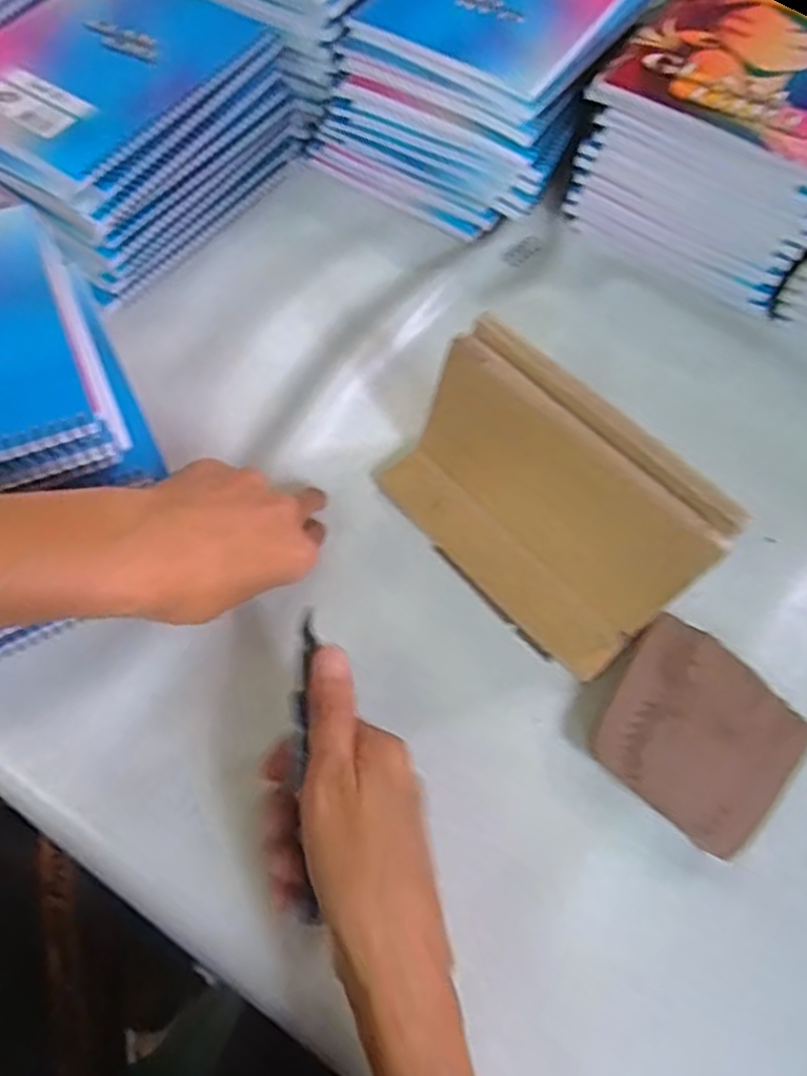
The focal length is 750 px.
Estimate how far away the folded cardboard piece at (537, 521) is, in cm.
38.4
